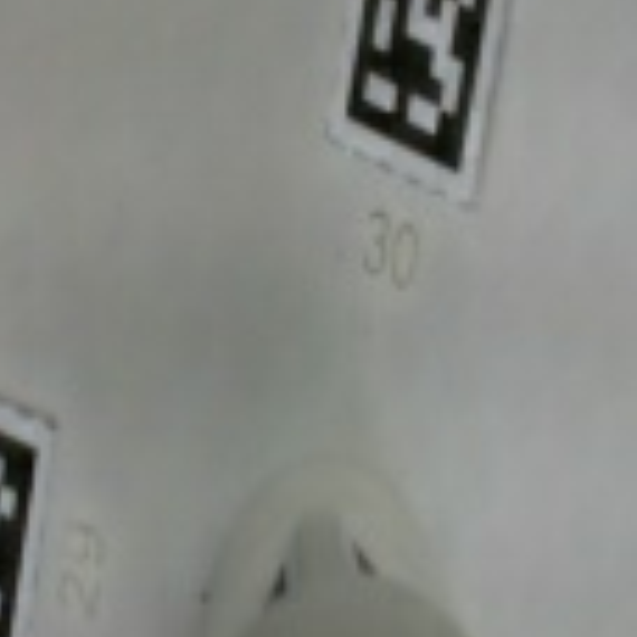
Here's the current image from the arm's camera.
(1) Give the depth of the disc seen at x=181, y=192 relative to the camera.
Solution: about 15.0 centimetres
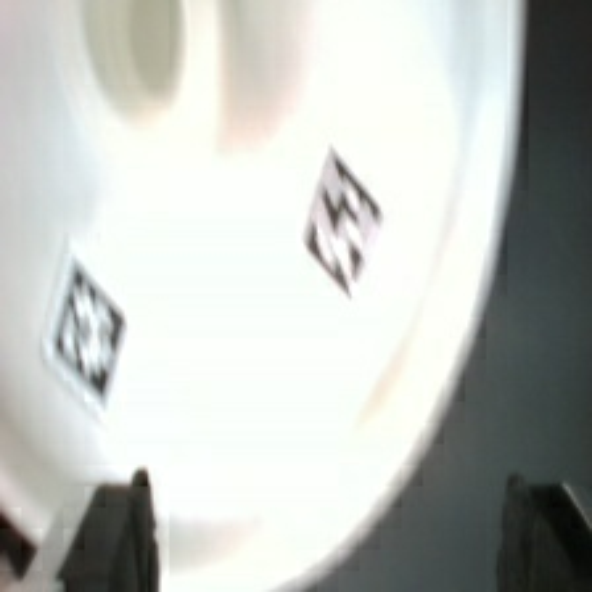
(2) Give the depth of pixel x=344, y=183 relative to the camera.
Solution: about 13.1 centimetres
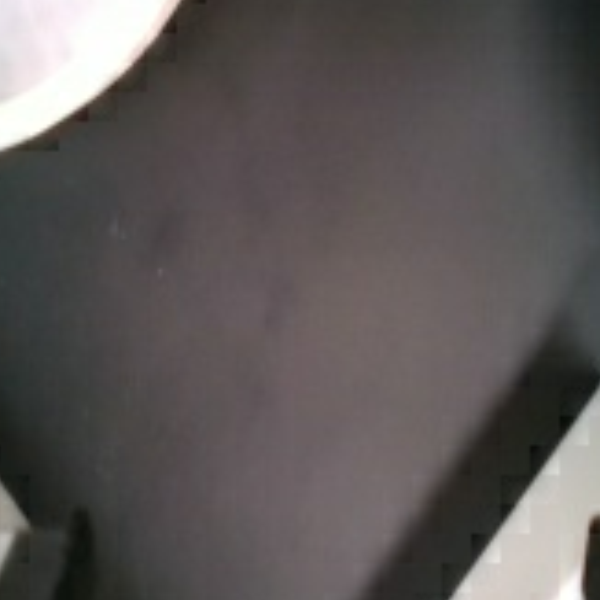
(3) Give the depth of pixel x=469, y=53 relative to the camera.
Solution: about 15.4 centimetres
